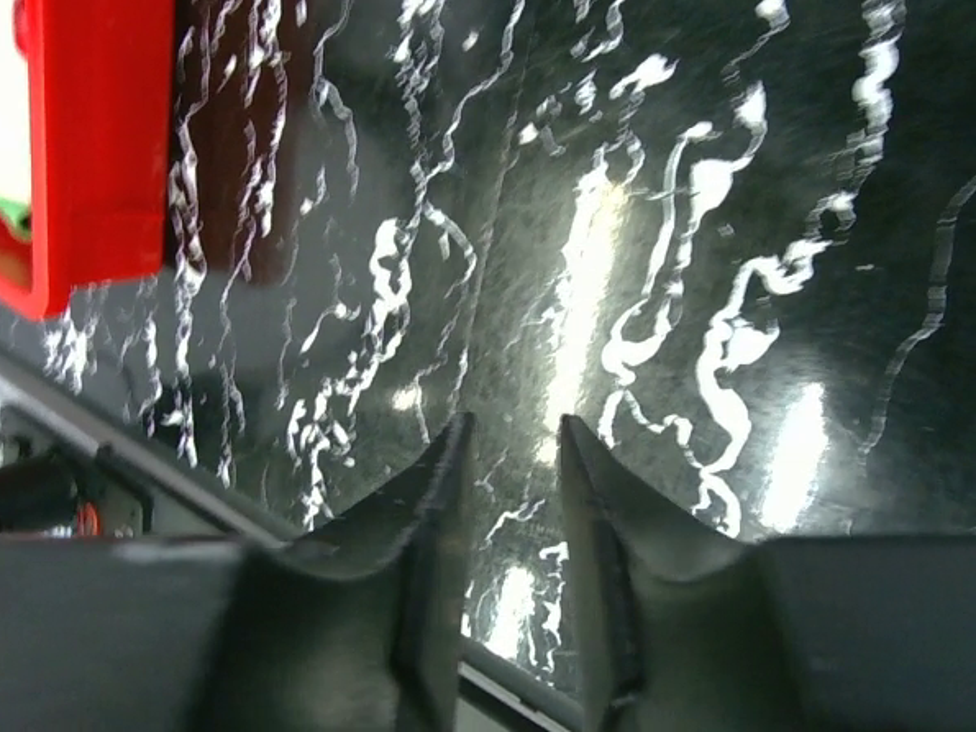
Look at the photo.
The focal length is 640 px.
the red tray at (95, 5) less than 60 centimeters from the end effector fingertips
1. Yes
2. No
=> 1
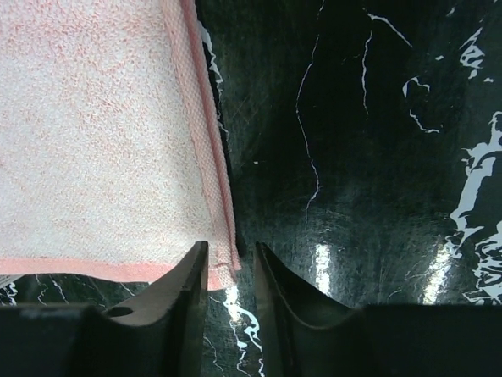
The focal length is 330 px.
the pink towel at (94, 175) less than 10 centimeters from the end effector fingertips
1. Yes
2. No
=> 1
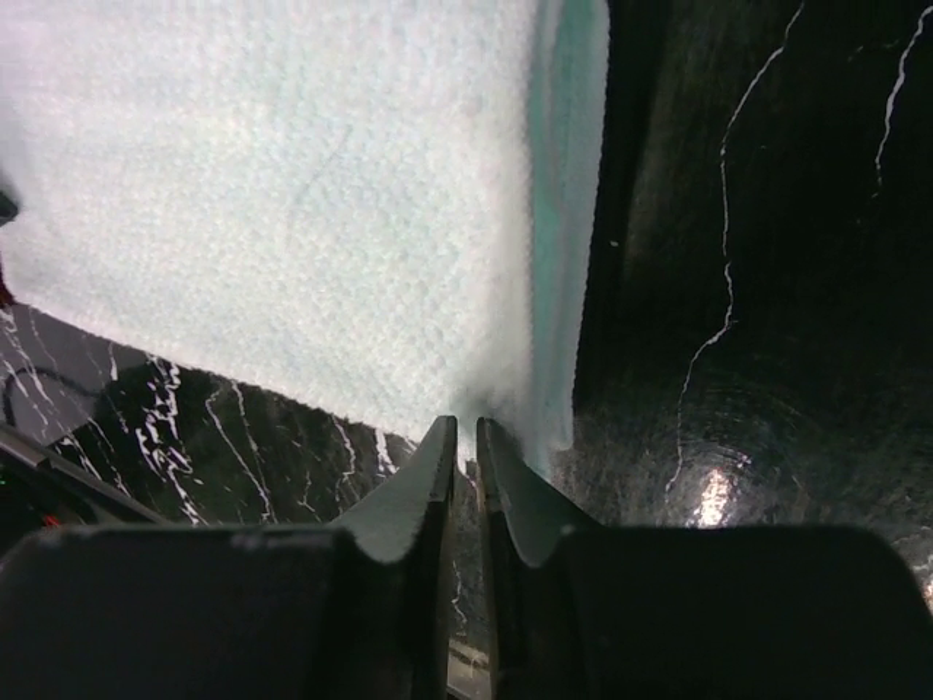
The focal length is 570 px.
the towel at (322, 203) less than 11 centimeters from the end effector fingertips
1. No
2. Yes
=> 2
